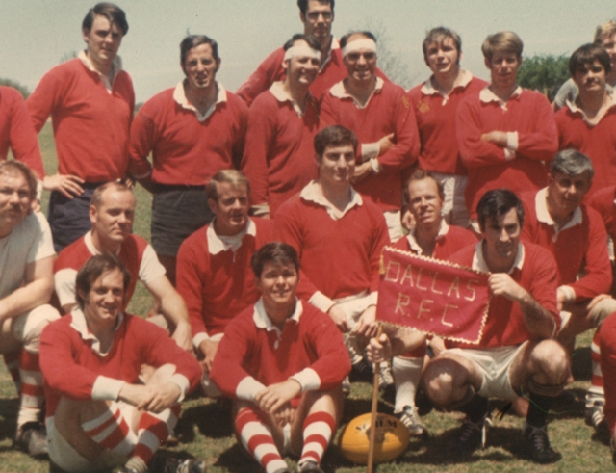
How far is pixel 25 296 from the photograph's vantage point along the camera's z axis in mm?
5067

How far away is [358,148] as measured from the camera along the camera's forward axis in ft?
19.9

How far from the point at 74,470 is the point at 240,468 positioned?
3.08 ft

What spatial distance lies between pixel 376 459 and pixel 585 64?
3.40 meters

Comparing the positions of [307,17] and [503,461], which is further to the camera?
[307,17]

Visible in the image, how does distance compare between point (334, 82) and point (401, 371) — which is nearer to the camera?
point (401, 371)

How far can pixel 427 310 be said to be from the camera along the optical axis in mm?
4804

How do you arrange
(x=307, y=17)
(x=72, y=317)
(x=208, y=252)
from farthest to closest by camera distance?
(x=307, y=17)
(x=208, y=252)
(x=72, y=317)

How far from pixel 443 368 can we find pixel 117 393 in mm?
1970

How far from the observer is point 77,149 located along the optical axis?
6216 mm

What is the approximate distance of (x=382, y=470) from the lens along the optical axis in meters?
4.70

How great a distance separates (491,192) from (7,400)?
3841mm

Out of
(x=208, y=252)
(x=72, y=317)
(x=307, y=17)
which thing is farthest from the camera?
(x=307, y=17)

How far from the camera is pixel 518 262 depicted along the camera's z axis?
16.4 feet

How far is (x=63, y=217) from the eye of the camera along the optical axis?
20.6 feet

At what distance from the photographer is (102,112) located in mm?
6203

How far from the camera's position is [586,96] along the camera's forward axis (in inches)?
245

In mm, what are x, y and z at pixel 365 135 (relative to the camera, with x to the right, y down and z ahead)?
(463, -817, 6398)

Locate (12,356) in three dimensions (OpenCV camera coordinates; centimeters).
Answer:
(-196, 80, 544)

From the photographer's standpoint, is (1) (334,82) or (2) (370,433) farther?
(1) (334,82)

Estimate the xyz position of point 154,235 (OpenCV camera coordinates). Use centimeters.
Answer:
(-123, -1, 646)

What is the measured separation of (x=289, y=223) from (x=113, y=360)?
63.7 inches

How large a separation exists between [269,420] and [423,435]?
45.8 inches
